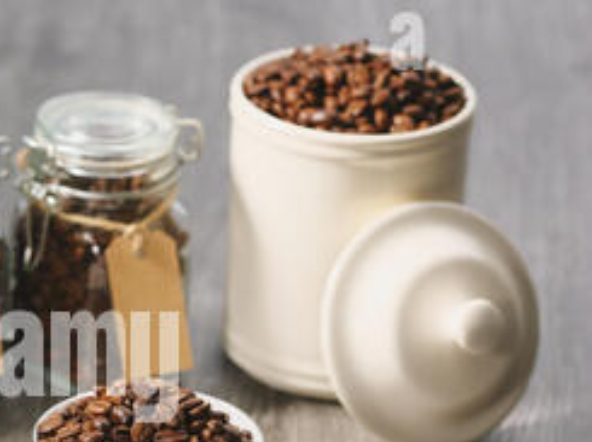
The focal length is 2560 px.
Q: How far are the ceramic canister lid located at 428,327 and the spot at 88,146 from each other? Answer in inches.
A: 6.5
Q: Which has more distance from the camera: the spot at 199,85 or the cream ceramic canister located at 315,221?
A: spot at 199,85
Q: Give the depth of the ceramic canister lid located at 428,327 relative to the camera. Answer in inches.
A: 41.9
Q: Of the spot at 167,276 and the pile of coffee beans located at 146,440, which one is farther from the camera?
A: spot at 167,276
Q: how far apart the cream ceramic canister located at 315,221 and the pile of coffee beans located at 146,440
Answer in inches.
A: 8.0
